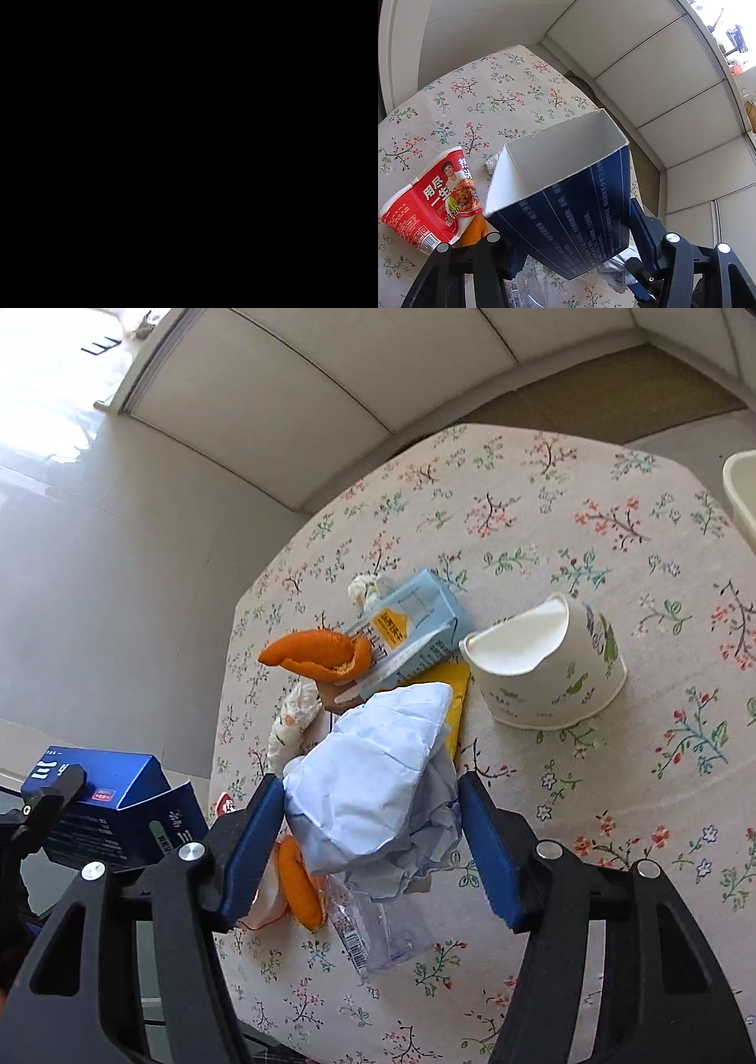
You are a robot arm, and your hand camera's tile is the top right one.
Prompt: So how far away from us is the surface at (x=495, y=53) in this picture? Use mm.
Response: 361mm

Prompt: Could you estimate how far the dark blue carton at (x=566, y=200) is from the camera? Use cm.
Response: 7.3cm

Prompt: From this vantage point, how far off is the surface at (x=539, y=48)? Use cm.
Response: 94.2cm

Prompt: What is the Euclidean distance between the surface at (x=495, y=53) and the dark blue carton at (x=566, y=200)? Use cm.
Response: 41.8cm

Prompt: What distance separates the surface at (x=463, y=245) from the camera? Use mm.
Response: 181mm

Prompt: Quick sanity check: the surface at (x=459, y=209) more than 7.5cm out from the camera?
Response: Yes

